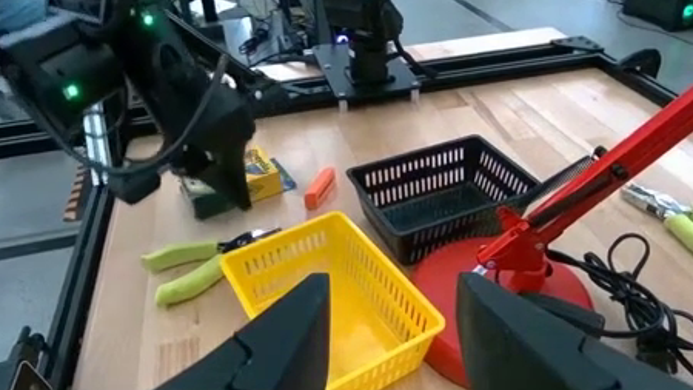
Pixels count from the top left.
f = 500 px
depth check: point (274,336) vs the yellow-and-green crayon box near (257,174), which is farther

the yellow-and-green crayon box near (257,174)

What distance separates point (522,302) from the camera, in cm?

around 8.7 cm

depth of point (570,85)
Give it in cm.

around 74.0 cm

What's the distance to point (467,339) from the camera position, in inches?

around 3.8 in

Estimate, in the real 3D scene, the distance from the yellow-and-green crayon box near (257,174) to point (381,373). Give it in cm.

around 28.3 cm

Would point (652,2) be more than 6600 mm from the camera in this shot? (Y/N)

N

